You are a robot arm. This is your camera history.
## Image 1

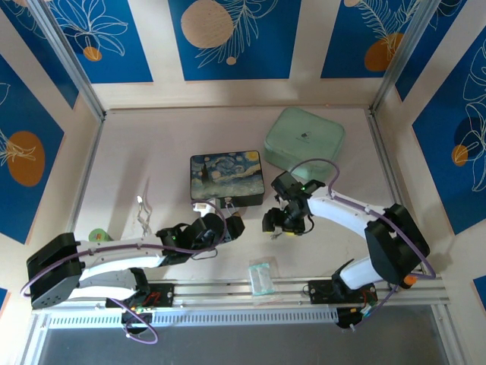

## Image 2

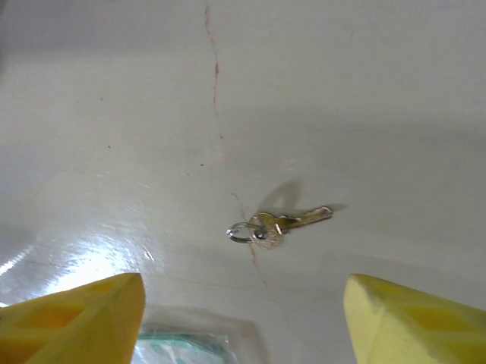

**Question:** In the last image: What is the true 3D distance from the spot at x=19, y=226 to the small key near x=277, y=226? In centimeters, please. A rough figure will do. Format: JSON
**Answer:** {"result_cm": 17}

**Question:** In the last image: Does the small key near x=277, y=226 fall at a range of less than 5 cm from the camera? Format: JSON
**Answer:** {"result": false}

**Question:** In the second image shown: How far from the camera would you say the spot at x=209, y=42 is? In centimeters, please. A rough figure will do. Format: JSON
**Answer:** {"result_cm": 9}

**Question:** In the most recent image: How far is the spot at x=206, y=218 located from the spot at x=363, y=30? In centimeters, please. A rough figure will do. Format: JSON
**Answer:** {"result_cm": 9}

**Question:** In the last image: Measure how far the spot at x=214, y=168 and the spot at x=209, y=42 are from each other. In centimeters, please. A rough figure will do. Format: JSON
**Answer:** {"result_cm": 4}

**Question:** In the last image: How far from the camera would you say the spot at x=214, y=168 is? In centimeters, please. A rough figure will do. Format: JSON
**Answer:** {"result_cm": 12}

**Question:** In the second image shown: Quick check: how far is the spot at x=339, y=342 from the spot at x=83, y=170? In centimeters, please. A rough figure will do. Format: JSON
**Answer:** {"result_cm": 15}

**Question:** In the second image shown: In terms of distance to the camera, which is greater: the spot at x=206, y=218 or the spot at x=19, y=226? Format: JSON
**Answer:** {"result": "spot at x=19, y=226"}

